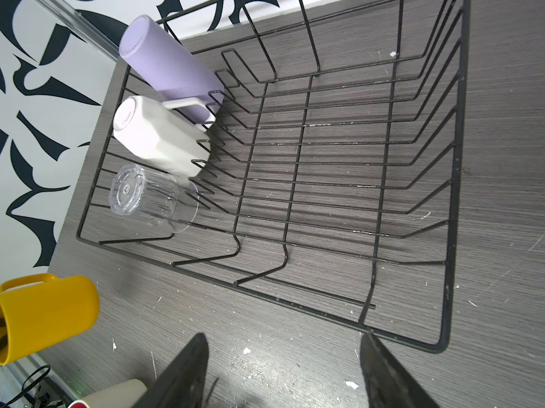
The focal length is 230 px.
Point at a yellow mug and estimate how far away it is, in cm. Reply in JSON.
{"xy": [50, 310], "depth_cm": 28.7}
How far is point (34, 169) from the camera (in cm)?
55.1
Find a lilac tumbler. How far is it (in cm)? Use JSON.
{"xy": [173, 71], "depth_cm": 31.3}
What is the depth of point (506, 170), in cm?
23.8
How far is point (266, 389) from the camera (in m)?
0.290
